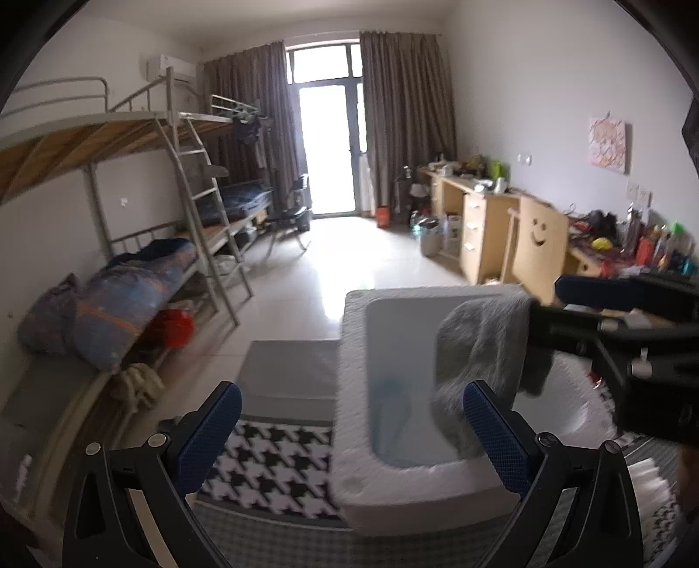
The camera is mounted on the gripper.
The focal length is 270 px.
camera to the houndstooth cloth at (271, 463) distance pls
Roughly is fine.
About 25 centimetres from the camera.
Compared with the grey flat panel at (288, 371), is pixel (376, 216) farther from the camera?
yep
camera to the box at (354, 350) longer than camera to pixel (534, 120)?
nope
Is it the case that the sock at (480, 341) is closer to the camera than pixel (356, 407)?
yep
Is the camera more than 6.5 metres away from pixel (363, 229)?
nope
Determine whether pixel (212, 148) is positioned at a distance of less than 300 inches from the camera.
yep
